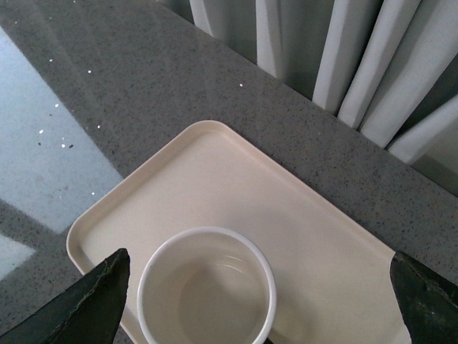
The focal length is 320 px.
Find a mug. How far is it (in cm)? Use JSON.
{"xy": [207, 296], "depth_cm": 29.4}
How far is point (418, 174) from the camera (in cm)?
36.1
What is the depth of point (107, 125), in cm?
40.7
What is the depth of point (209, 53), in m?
0.48
